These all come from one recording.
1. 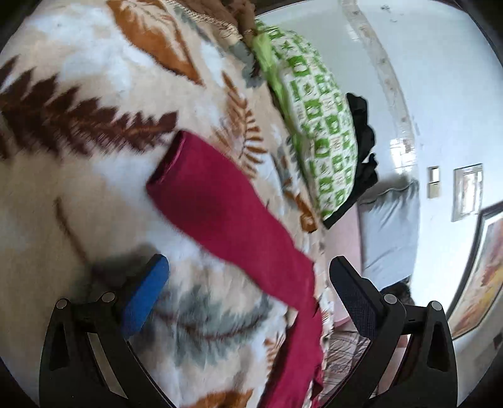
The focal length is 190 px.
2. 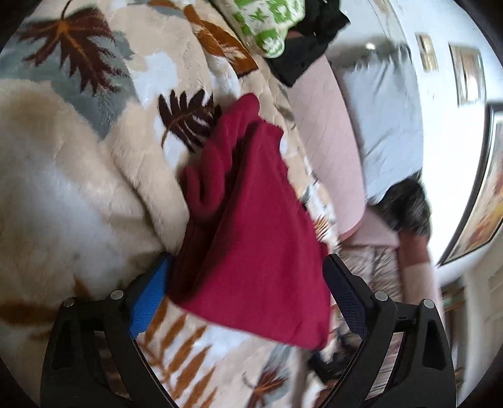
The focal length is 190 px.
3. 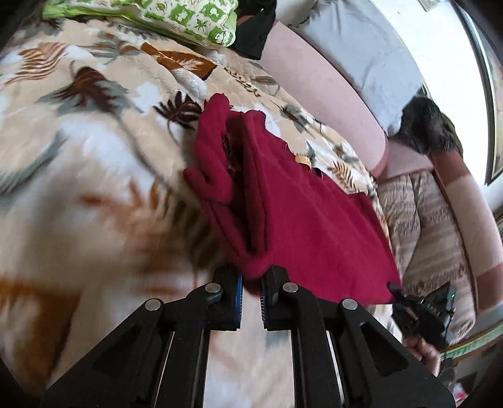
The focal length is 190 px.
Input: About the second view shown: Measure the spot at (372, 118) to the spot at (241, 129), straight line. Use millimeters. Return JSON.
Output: {"answer_mm": 589}
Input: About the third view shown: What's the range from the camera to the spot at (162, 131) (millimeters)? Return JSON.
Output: {"answer_mm": 172}
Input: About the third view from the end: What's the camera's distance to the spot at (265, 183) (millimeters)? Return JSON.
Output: {"answer_mm": 302}
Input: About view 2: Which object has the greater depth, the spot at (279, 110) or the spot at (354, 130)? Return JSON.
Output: {"answer": "spot at (354, 130)"}
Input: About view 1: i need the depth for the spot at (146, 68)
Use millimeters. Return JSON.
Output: {"answer_mm": 109}
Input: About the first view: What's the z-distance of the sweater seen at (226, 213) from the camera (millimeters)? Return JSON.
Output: {"answer_mm": 165}
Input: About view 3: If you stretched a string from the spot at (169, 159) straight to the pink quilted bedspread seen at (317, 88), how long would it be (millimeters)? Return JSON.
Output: {"answer_mm": 519}
